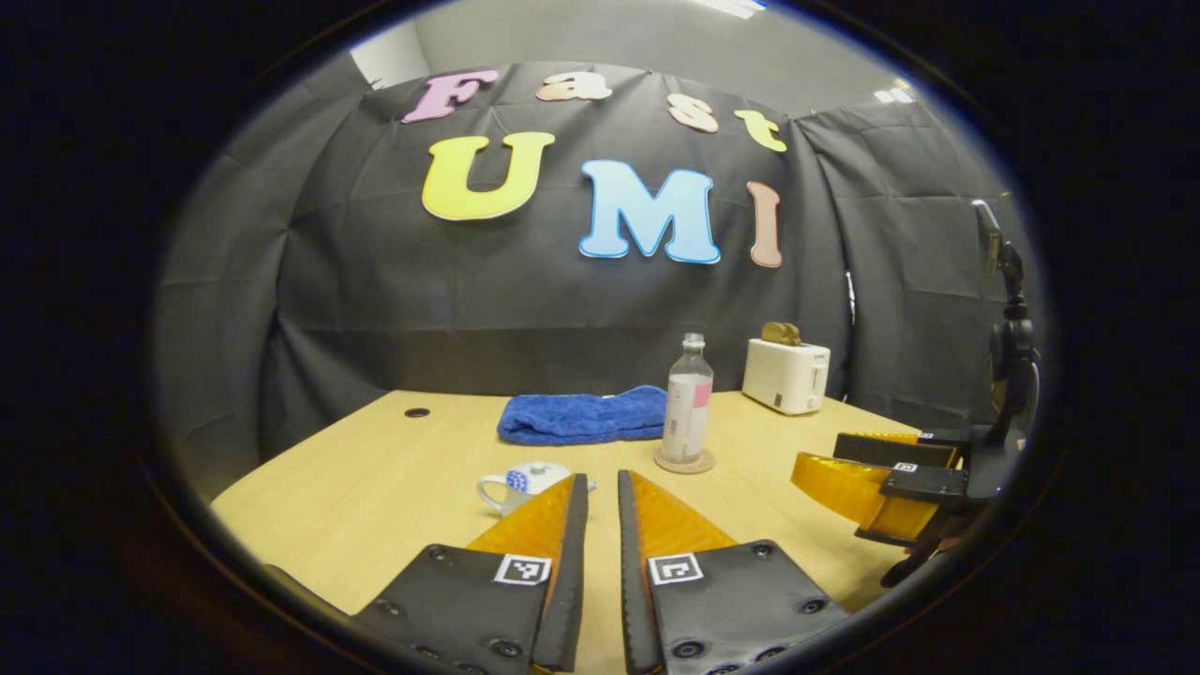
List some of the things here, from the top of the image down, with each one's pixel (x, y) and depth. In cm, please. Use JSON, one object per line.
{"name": "blue letter", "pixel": [619, 192], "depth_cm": 71.0}
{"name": "yellow letter", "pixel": [445, 194], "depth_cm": 61.3}
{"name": "pink letter", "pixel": [765, 251], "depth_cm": 76.7}
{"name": "clear plastic bottle", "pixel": [690, 379], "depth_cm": 38.9}
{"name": "white toaster", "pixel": [789, 380], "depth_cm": 55.9}
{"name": "blue towel", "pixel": [637, 413], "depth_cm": 55.0}
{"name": "white and blue mug", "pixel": [524, 481], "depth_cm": 25.1}

